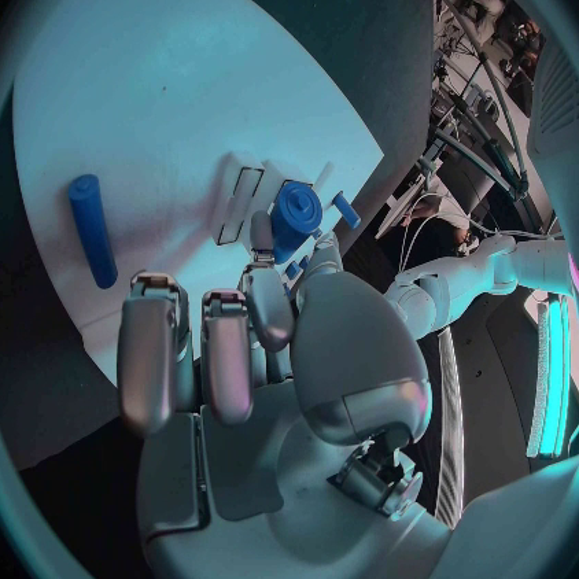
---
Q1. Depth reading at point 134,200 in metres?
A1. 0.070 meters

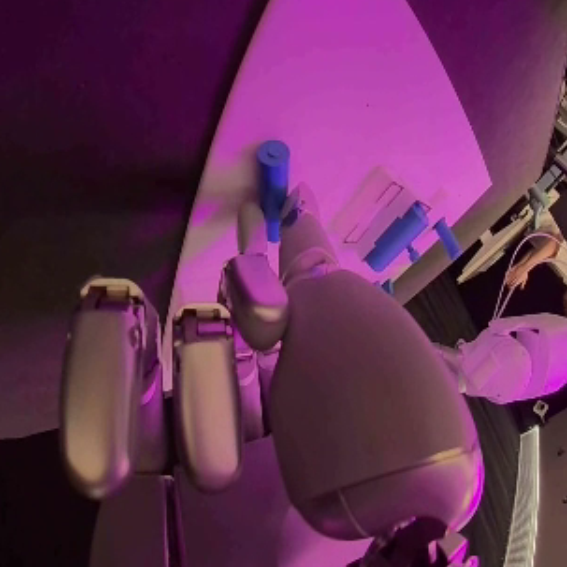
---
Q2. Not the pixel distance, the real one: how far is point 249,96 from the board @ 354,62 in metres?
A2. 0.047 meters

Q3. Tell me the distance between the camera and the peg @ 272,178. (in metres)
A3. 0.109 meters

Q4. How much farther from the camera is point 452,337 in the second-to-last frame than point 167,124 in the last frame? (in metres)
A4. 1.967 meters

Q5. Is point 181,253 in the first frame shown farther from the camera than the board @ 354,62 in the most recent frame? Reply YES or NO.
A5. YES

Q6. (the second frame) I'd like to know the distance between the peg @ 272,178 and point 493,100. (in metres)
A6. 0.201 meters

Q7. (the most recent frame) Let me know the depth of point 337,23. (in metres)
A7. 0.074 meters

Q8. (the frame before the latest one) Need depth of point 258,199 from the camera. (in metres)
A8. 0.121 meters

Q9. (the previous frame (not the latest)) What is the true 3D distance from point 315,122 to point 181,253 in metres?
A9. 0.128 meters

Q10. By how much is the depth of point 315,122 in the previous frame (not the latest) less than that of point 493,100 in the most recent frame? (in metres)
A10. 0.026 meters

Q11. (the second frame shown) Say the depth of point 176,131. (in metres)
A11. 0.088 meters

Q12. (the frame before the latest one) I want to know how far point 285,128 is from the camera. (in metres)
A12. 0.104 meters

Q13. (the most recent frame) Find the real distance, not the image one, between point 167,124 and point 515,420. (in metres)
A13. 3.370 meters

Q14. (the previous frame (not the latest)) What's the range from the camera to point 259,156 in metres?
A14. 0.109 meters

